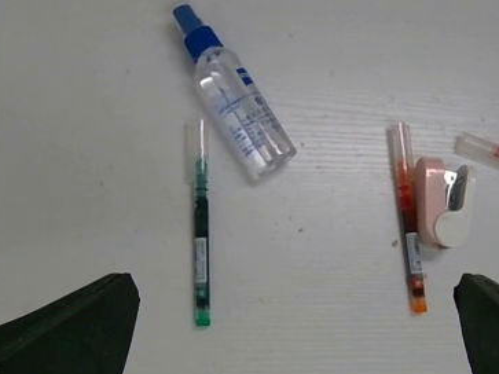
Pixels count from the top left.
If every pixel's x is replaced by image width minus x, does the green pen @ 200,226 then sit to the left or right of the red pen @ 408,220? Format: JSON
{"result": "right"}
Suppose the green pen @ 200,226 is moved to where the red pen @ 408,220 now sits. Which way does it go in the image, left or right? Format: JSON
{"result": "right"}
